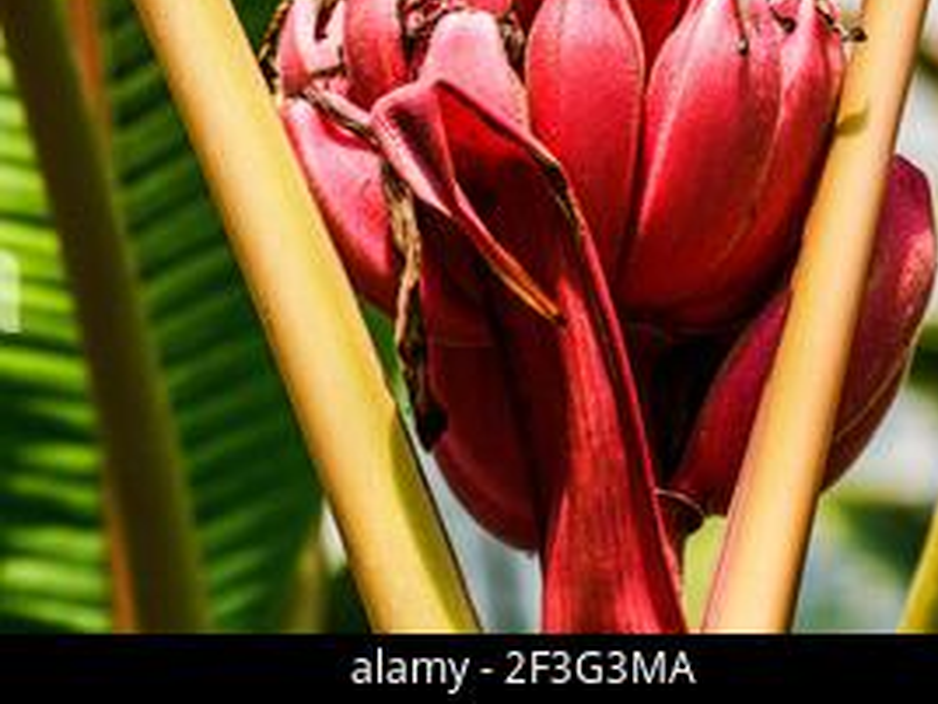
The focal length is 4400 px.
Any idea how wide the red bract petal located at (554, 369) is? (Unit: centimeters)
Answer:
About 5 cm, judging by the image.
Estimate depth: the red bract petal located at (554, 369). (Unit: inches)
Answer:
45 in from the camera.
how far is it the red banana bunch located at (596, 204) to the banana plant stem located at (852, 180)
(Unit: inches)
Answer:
They're about 3 in apart.
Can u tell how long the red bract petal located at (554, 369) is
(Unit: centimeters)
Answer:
around 15 cm
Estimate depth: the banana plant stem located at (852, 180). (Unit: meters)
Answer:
About 1.14 m from the camera.
